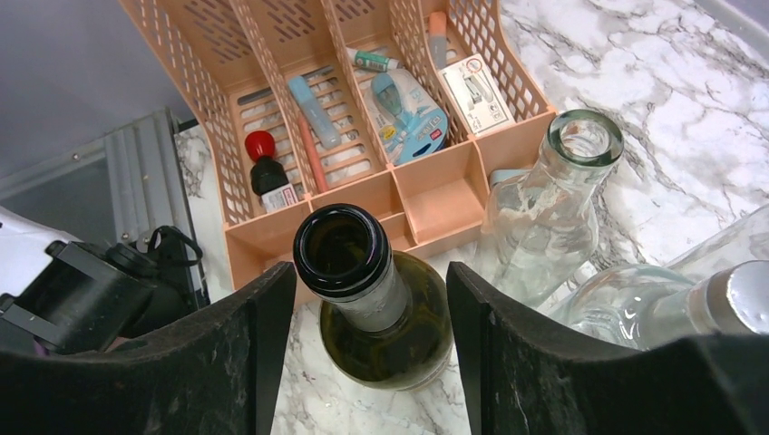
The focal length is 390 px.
<question>Am I, at my fingertips, closer than 25 centimeters to the short bottle located at <270, 186>? True or false?</question>
<answer>false</answer>
<question>Give the along-axis distance from the fingertip plane to the red-capped stopper located at <260, 140>.</question>
<answer>28.3 centimeters</answer>
<question>Relative to my gripper, is the silver cap located at <738, 285> on the left or the right?</question>
<answer>right</answer>
<question>What lateral offset do the fingertips have to make up to be aligned with the red-capped stopper located at <260, 140>?</question>
<answer>left 14.1 centimeters</answer>
<question>Quick one: depth of the silver cap located at <738, 285>?</question>
<answer>14.8 centimeters</answer>
